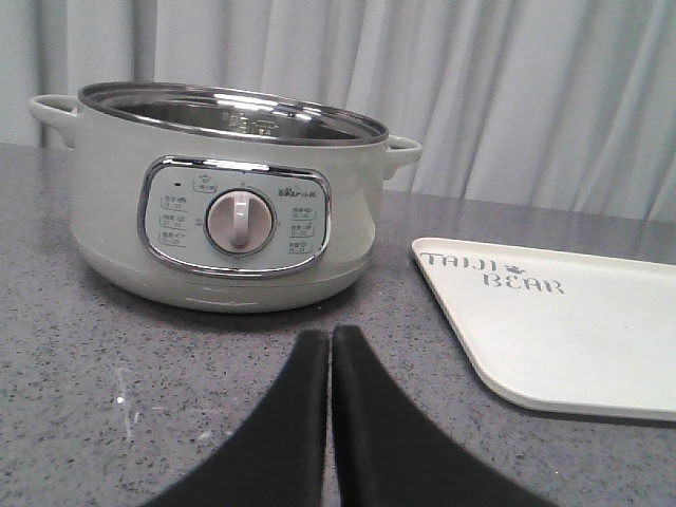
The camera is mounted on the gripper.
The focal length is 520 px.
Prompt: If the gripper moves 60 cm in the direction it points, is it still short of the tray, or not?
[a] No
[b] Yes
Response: [a]

